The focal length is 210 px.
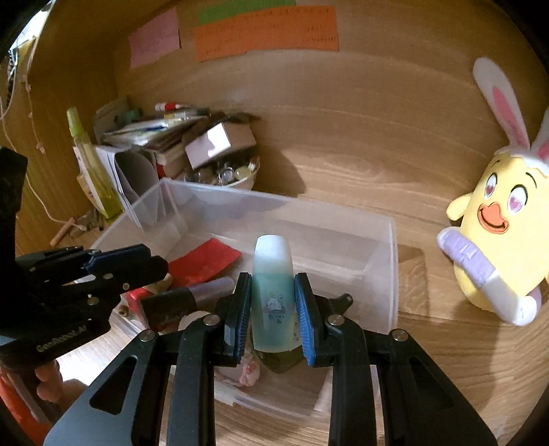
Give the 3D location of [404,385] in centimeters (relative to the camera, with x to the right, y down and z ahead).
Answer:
(4.1, 4.8, 4.1)

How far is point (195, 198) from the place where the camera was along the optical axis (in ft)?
0.746

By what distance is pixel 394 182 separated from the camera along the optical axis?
249mm

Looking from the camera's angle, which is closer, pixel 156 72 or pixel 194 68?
pixel 194 68

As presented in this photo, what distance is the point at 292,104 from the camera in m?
0.240

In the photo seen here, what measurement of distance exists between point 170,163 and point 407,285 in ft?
1.089

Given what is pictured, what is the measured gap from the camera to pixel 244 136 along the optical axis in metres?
0.267

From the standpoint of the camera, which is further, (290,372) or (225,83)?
(225,83)

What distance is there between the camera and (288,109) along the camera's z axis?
0.247 metres

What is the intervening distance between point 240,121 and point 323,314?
0.850 feet

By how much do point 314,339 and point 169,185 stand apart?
23.2 cm

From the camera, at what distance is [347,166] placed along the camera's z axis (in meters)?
0.266

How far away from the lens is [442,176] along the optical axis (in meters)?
0.206

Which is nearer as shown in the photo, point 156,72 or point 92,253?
point 92,253

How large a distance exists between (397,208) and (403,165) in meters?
0.067

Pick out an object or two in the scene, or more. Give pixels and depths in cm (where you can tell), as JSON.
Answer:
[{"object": "pink note", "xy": [154, 37]}, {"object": "pale purple cap", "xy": [215, 291], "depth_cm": 17.5}, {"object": "white cap", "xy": [272, 251], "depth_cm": 12.8}]

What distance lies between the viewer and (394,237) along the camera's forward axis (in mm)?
145

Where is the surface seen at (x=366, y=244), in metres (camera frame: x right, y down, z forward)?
(0.089, 0.015, 0.184)
